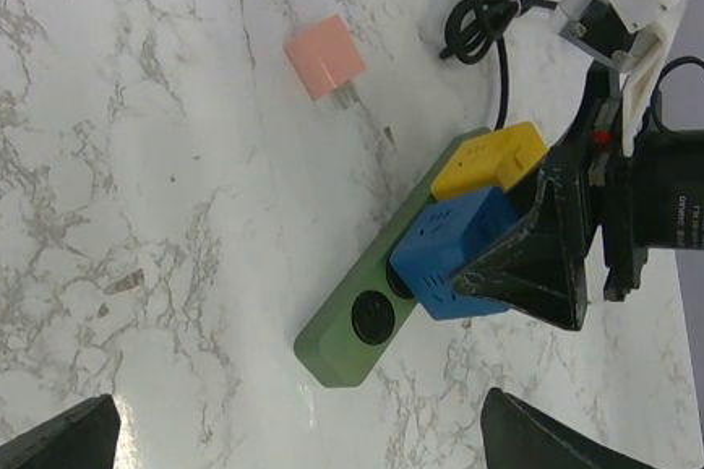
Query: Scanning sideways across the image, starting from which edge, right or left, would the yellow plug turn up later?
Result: left
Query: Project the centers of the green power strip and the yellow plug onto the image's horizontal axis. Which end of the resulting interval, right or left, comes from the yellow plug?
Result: right
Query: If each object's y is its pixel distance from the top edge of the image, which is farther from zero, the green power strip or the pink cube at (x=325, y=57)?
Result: the green power strip
